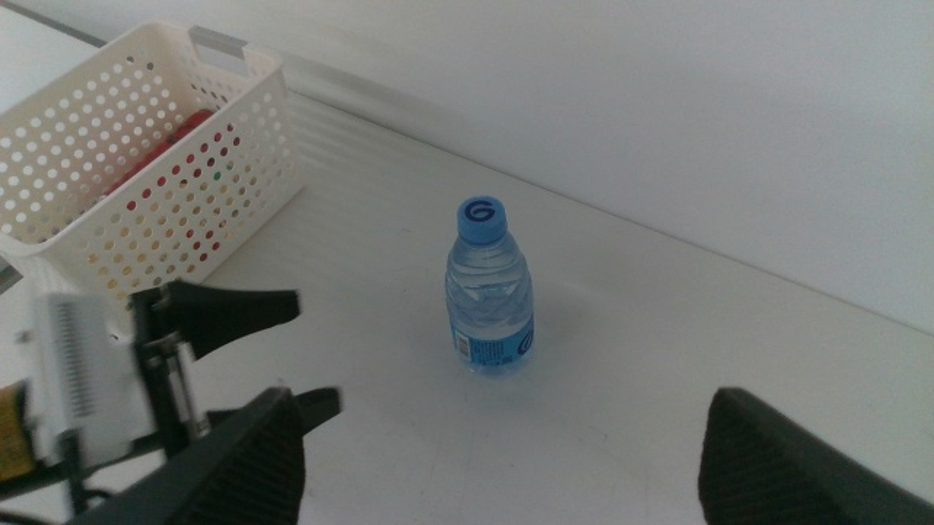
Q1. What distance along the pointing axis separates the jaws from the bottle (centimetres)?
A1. The gripper's remaining advance to be level with the bottle is 31 centimeters.

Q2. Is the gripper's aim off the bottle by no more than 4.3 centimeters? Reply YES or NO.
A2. NO

